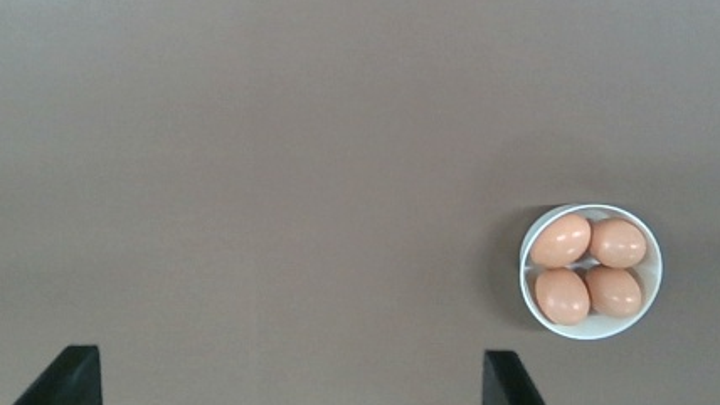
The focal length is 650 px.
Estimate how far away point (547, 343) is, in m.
0.598
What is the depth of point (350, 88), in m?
0.567
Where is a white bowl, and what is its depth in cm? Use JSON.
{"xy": [596, 326], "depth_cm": 55.2}
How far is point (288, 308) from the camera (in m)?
0.597
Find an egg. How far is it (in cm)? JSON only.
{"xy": [562, 242], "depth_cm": 54.0}
